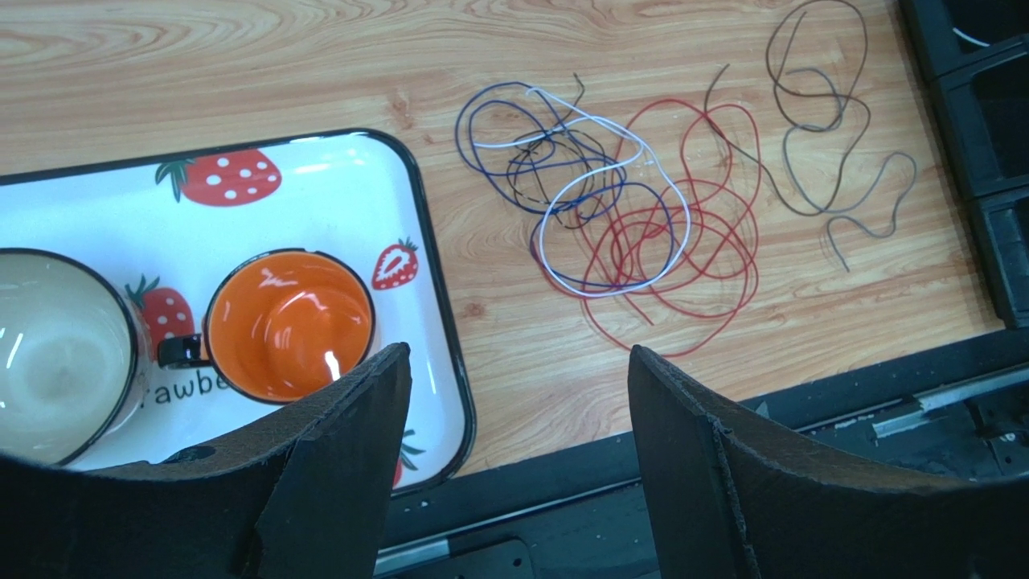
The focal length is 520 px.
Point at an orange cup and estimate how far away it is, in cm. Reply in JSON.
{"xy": [287, 323], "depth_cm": 35.4}
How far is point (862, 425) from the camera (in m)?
0.436
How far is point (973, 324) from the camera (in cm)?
47.7
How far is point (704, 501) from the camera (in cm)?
8.7
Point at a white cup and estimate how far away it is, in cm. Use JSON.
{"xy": [55, 351], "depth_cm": 32.8}
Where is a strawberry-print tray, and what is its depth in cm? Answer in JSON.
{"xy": [362, 170], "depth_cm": 39.5}
